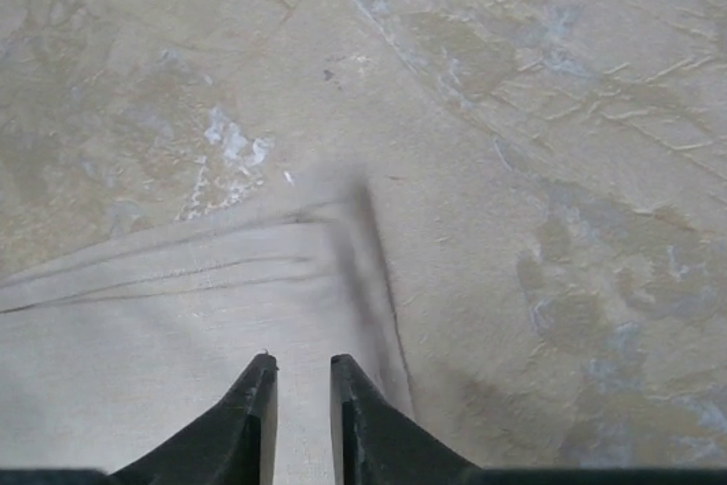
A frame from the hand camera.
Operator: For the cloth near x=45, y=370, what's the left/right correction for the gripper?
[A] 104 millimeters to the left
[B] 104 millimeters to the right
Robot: A
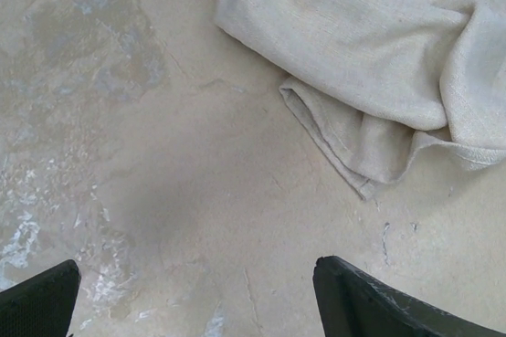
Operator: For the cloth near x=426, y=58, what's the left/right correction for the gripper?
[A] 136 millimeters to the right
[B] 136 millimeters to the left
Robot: A
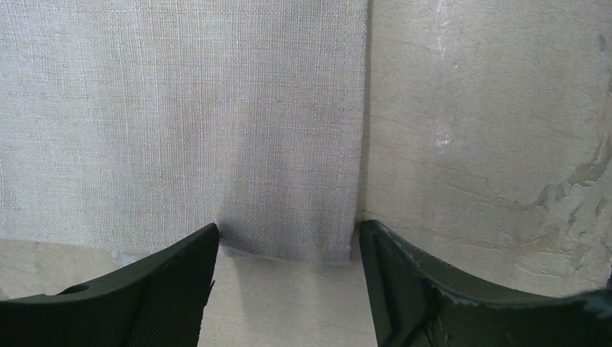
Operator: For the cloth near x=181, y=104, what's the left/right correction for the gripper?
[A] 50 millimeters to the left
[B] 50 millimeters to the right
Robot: A
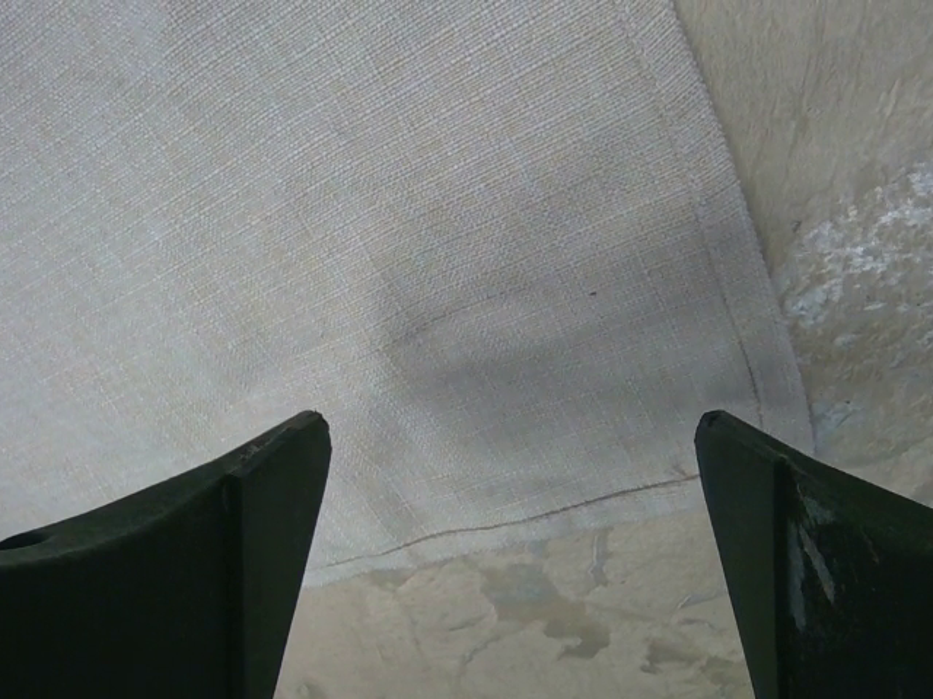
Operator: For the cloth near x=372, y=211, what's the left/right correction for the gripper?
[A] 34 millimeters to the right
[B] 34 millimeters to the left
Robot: B
